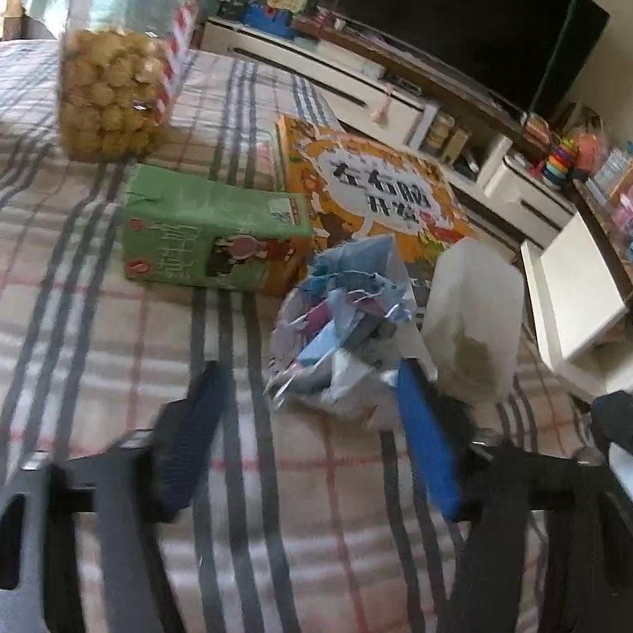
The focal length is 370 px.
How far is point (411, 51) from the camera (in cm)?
139.6
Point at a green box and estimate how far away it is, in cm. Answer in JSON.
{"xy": [198, 231], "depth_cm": 14.4}
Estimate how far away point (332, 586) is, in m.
0.10
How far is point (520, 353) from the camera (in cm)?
20.8
